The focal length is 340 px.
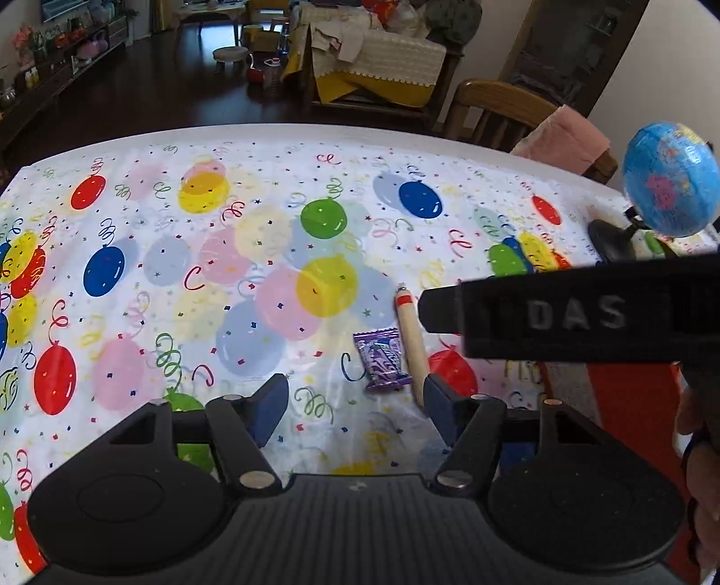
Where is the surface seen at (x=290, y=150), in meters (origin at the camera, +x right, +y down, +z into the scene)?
(-0.065, -0.148, 0.308)

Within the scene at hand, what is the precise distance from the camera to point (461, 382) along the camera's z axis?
211 mm

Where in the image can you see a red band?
(405, 299)

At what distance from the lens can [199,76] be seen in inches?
74.76

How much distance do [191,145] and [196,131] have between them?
1.19 inches

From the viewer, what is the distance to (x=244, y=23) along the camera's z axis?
106.34 inches

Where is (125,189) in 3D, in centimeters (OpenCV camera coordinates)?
(-21.2, -10.1, 24.4)

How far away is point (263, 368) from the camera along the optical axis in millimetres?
191

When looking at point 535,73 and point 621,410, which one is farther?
point 535,73

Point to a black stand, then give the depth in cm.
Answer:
(609, 241), 33.5 cm

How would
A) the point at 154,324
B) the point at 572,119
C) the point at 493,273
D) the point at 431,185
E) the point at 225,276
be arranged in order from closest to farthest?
the point at 154,324
the point at 225,276
the point at 493,273
the point at 431,185
the point at 572,119

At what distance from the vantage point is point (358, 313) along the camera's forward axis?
223 millimetres

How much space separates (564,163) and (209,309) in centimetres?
79.1

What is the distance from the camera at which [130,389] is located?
163 mm

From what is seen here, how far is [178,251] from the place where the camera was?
221mm

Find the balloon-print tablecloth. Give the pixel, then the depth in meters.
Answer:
[224,251], 0.229 meters

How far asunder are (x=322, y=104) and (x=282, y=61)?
516 mm

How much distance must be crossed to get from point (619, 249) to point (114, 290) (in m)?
0.524

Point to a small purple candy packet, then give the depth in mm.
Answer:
(383, 358), 205 mm

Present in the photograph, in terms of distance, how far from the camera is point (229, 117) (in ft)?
5.308

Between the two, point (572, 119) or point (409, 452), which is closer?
point (409, 452)
